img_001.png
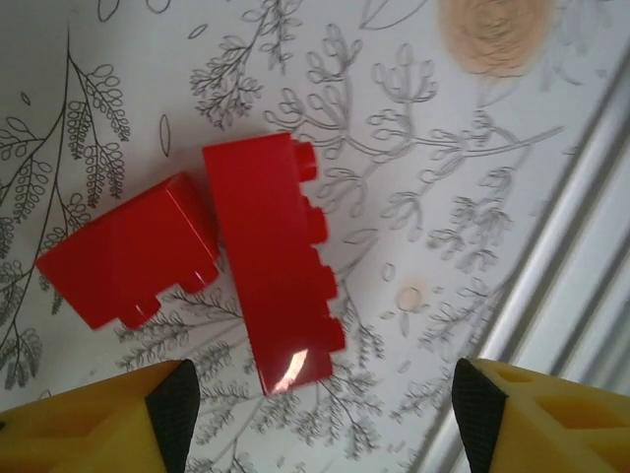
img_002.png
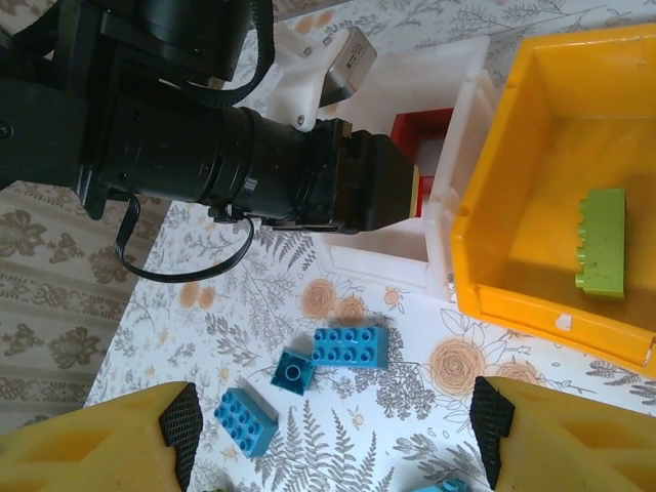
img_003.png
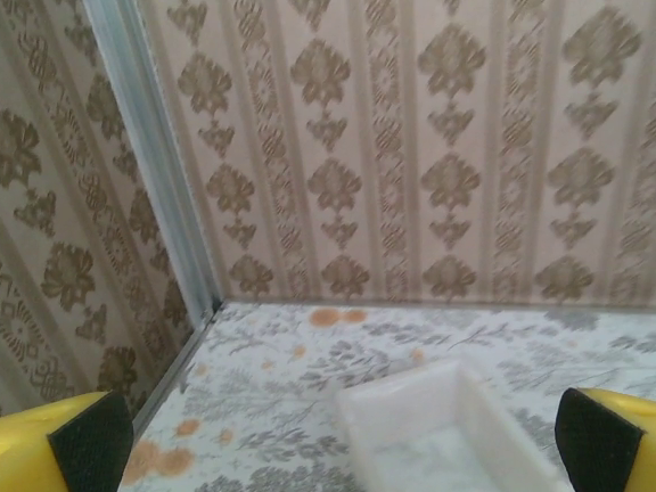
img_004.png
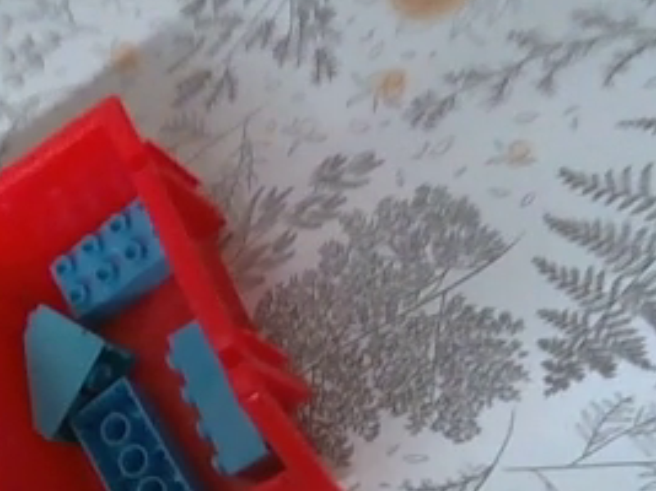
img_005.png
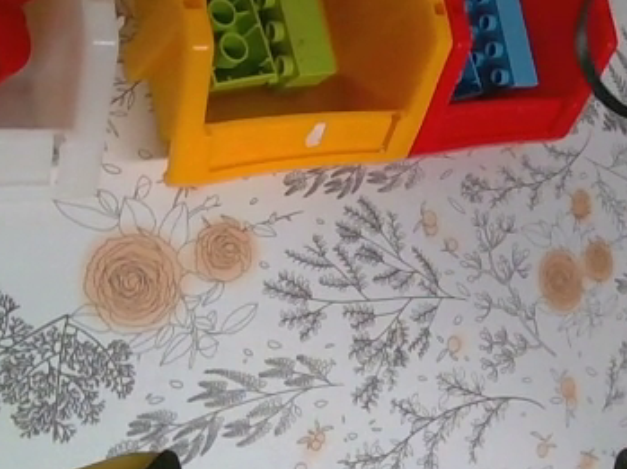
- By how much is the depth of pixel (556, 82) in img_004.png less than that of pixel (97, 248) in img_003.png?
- 80 millimetres
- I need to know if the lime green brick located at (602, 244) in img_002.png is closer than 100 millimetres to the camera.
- no
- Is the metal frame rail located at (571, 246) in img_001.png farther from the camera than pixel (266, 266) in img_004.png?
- no
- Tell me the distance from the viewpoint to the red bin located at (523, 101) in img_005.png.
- 367 millimetres
